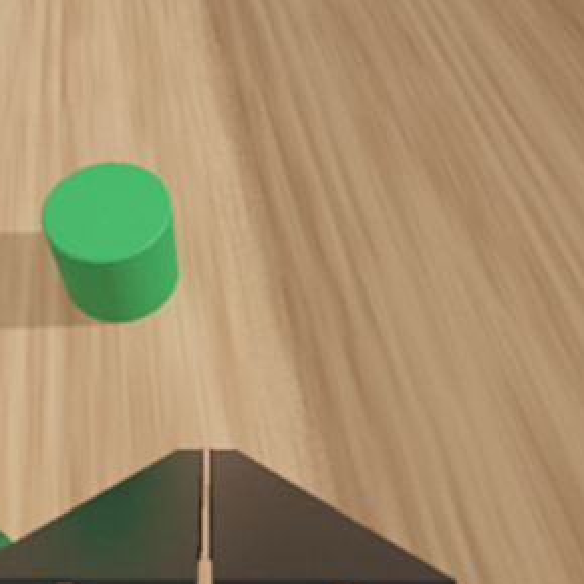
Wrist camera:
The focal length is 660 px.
left-right and up-down from the gripper's centerline to the cylinder	left 1 inch / up 2 inches
side offset from the gripper to the spot at pixel (500, 534)	right 4 inches
TCP correction for the spot at pixel (164, 49)	left 1 inch / up 6 inches
Wrist image vertical direction from the gripper axis for the spot at pixel (500, 534)	down
